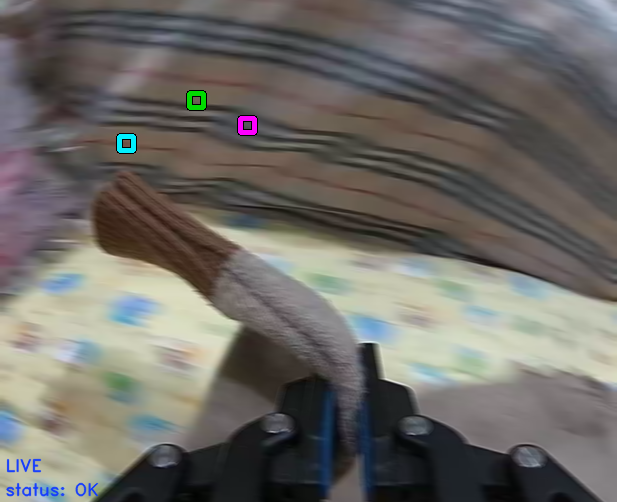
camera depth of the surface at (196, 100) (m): 0.262
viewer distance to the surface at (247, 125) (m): 0.276
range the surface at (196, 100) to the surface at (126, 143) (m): 0.079
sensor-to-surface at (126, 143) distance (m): 0.285
